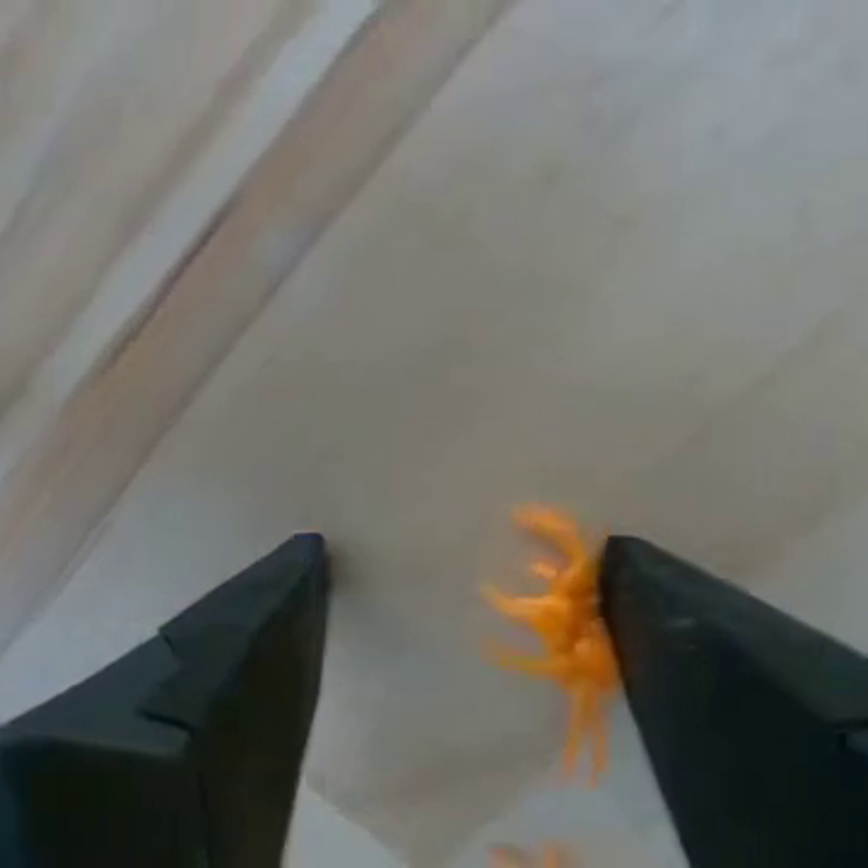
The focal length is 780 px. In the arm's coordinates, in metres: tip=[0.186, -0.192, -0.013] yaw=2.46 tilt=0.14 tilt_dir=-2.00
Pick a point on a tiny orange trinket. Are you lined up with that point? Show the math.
Tiny orange trinket: at (560, 632)
Going straight down, the gripper lands at: (479, 576)
Gap right in the image ≈ 0.011 m
Gap up in the image ≈ -0.008 m
Image right, in the arm's axes = (cos(yaw), sin(yaw)) = (cos(2.46), sin(2.46)) = (-0.777, 0.630)
Image up, in the arm's axes = (-sin(yaw), cos(yaw)) = (-0.630, -0.777)
Move = gap right × image right + gap up × image up = 0.011 × (-0.777, 0.630) + (-0.008) × (-0.630, -0.777) = (-0.004, 0.013) m
Goal = tip + move = (0.186, -0.192) + (-0.004, 0.013) = (0.182, -0.179) m
Distance to move = √((-0.004)² + 0.013²) = 0.014 m
Lined up (within 0.02 m)? 0.014 < 0.02, so yes
